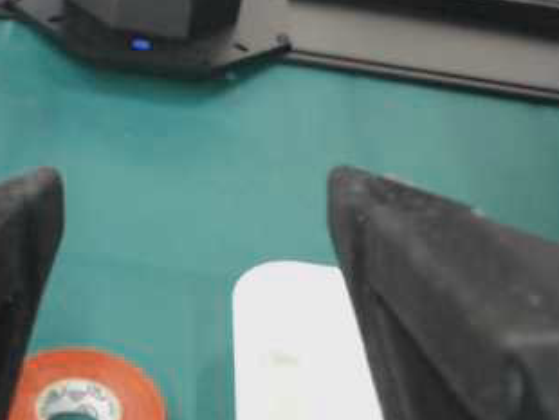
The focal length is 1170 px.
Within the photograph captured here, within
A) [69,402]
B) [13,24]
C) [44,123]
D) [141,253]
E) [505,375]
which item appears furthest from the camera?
[13,24]

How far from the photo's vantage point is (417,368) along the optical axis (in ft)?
0.28

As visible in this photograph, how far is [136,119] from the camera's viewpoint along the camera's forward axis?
741mm

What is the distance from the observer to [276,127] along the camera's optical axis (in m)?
0.77

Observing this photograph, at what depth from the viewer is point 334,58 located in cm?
86.1

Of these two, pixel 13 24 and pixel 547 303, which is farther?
pixel 13 24

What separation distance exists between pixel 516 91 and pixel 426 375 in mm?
818

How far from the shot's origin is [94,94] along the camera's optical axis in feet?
2.48

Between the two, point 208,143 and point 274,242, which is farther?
point 208,143

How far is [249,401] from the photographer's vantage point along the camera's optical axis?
1.606 feet

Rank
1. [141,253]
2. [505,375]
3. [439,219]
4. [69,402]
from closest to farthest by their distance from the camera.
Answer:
[505,375], [439,219], [69,402], [141,253]

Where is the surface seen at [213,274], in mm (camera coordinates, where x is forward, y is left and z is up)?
(626, 35, -35)

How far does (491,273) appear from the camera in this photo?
0.291 feet

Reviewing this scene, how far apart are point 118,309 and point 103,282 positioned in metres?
0.46

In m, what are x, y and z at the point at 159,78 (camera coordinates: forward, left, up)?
(0.791, 0.081, 0.089)

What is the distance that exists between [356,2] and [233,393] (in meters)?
0.49

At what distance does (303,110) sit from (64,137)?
0.18m

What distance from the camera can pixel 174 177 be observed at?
0.69 m

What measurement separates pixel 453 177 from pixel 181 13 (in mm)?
211

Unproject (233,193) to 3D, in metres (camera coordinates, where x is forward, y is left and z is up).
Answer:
(0.695, 0.027, 0.010)

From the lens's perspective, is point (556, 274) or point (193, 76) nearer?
point (556, 274)

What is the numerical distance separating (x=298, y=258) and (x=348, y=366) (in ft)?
0.08

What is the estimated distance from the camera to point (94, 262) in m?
0.12
